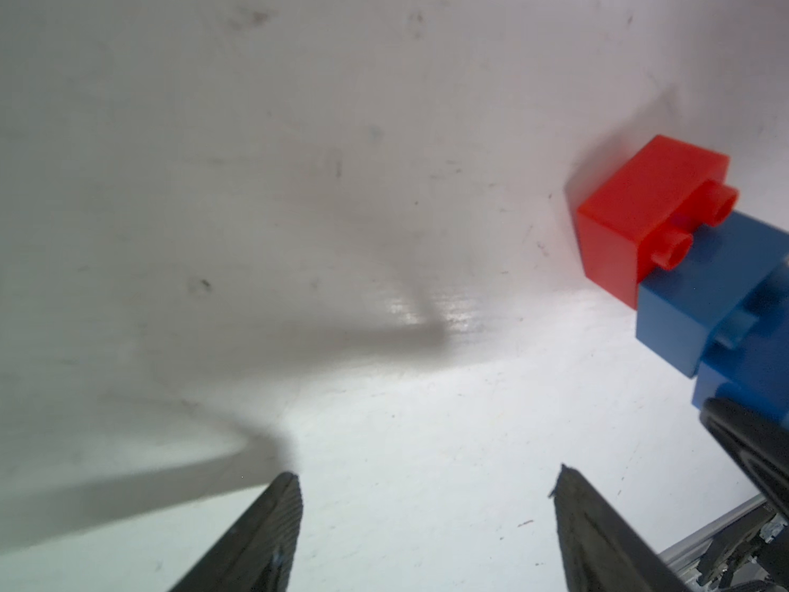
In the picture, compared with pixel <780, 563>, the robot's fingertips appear higher.
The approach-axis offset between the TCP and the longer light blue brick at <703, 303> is 0.015 m.
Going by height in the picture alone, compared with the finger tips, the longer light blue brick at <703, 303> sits higher.
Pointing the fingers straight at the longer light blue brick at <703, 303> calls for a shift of 0.068 m to the right and 0.045 m up.
